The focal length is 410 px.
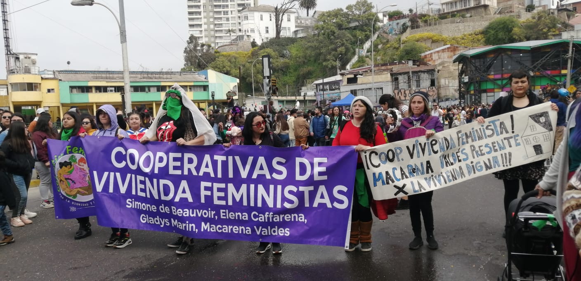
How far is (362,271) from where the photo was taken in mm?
4113

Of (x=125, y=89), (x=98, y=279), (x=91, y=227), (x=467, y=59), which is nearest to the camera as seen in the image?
(x=98, y=279)

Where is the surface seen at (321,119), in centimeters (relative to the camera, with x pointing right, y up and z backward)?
(100, 67, -1328)

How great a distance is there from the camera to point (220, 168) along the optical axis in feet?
15.3

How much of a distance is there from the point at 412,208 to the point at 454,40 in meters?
73.2

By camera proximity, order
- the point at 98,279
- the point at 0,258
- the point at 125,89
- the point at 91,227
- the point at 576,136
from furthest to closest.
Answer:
the point at 125,89 → the point at 91,227 → the point at 0,258 → the point at 98,279 → the point at 576,136

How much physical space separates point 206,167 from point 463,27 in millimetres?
77908

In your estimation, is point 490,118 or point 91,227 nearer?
point 490,118

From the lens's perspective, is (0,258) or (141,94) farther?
(141,94)

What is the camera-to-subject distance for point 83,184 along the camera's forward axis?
17.9ft

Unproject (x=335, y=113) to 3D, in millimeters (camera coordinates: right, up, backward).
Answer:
(1378, 819, -12750)

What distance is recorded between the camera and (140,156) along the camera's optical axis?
16.2 ft

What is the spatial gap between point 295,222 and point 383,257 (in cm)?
101

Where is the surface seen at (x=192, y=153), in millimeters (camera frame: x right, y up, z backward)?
(-1122, -149, -4742)

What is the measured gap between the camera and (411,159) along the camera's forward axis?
4508 millimetres

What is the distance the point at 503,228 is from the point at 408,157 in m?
1.80

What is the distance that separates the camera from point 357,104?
447cm

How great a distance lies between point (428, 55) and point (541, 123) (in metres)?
63.2

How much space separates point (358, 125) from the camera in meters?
4.54

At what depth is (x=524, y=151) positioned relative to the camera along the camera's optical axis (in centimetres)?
448

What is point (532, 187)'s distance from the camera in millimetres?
4598

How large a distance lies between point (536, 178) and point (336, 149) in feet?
7.30
